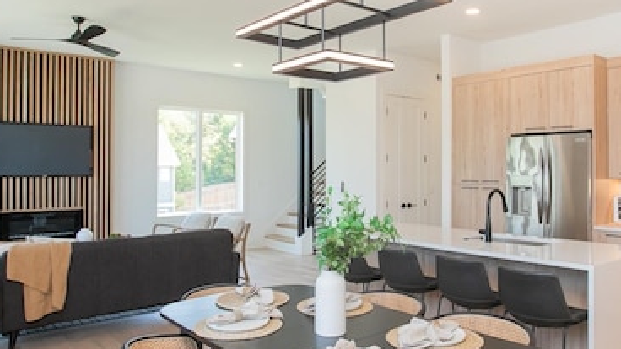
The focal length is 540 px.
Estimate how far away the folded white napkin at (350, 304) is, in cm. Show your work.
Edge pixels: (296, 306), (364, 301)
Actual span ≈ 33.6 cm
Span in the image = √((364 - 296)² + (306 - 301)²) = 68 px
Distance from the camera = focal length × actual span / span in the image = 540 × 33.6 / 68 = 266.8 cm
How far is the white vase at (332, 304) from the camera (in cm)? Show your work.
Edge pixels: (330, 270), (329, 337)
Actual span ≈ 27.8 cm
Span in the image = √((330 - 329)² + (337 - 270)²) = 67 px
Distance from the camera = focal length × actual span / span in the image = 540 × 27.8 / 67 = 224.1 cm
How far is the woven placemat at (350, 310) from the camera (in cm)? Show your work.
Edge pixels: (295, 307), (373, 308)
Actual span ≈ 37.2 cm
Span in the image = √((373 - 295)² + (308 - 307)²) = 78 px
Distance from the camera = focal length × actual span / span in the image = 540 × 37.2 / 78 = 257.5 cm
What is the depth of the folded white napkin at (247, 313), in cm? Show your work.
Edge pixels: (206, 320), (277, 308)
Actual span ≈ 32.0 cm
Span in the image = √((277 - 206)² + (320 - 308)²) = 72 px
Distance from the camera = focal length × actual span / span in the image = 540 × 32.0 / 72 = 240.0 cm
